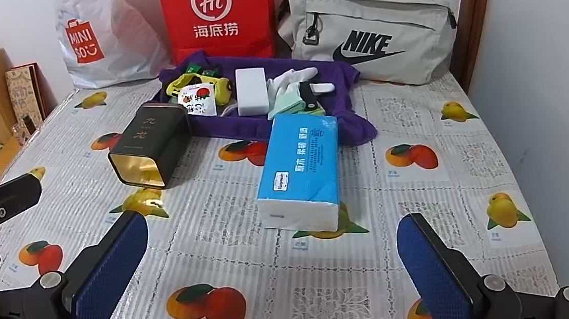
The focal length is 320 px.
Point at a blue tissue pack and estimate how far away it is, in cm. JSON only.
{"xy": [298, 197], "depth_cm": 32.7}
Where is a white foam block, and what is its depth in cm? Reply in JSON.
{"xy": [250, 81], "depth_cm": 53.3}
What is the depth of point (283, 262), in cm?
32.3
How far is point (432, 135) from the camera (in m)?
0.478
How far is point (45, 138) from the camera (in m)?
0.522
